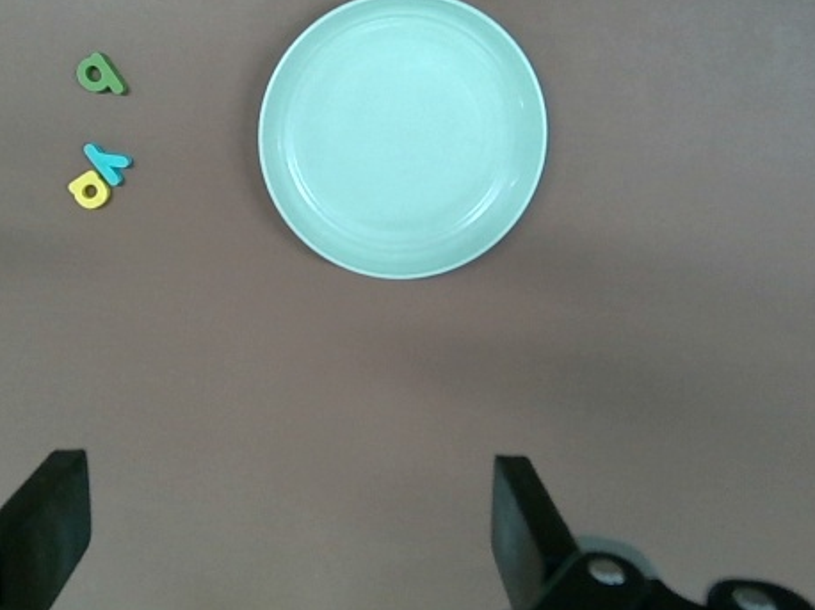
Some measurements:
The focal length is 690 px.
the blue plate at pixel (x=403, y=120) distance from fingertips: 356 millimetres
